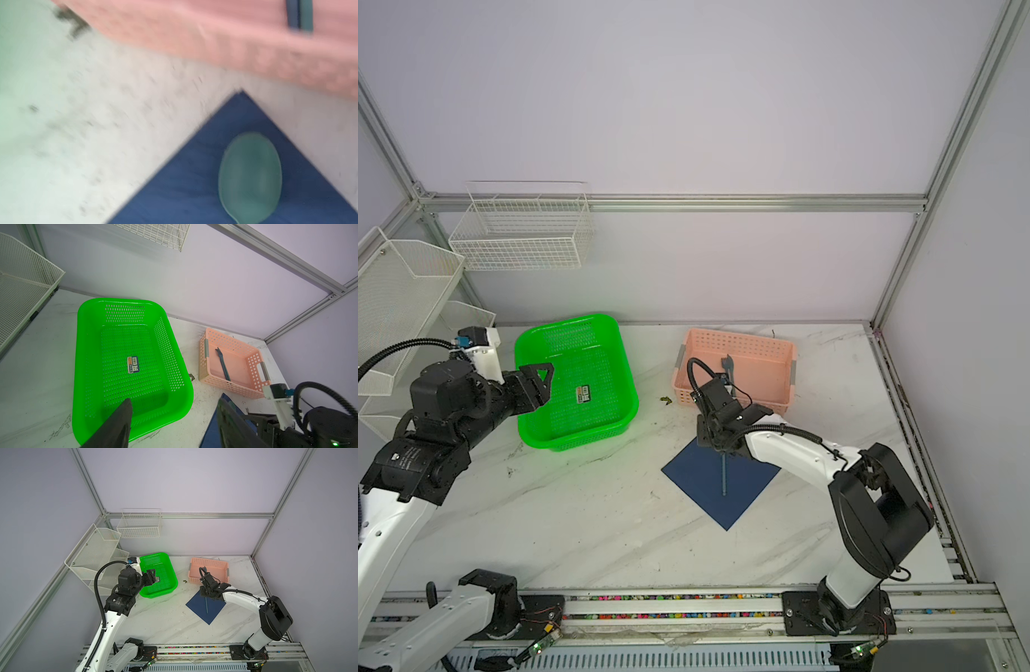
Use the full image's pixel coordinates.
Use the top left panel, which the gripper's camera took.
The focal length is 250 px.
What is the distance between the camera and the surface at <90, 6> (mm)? 137 mm
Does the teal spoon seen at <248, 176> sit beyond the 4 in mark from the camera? Yes
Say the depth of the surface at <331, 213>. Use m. 0.152 m
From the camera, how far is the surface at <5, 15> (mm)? 225 mm
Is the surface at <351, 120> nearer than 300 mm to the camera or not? Yes
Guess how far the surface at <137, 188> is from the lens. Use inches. 7.2 in
